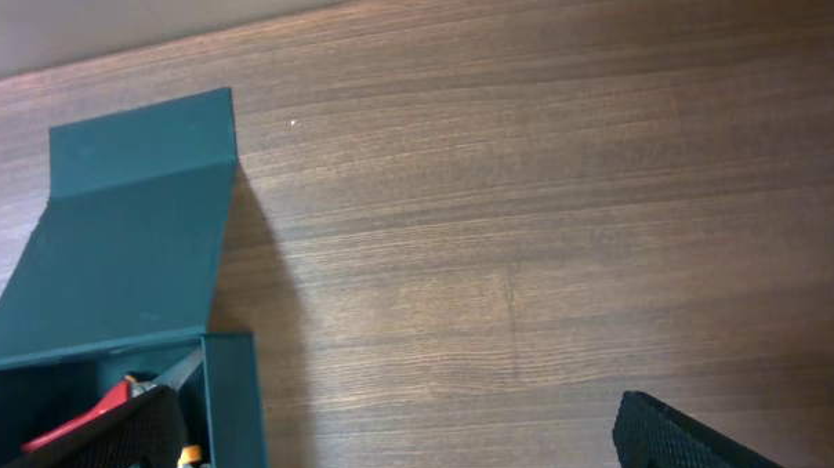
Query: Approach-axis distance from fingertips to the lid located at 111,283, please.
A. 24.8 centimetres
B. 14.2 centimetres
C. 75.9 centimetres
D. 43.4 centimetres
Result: A.
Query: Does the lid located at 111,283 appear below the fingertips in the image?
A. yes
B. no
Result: B.
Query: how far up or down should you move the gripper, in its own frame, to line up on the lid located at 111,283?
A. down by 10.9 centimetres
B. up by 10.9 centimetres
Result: A.
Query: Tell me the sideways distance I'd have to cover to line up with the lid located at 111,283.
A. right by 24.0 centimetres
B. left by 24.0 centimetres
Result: B.
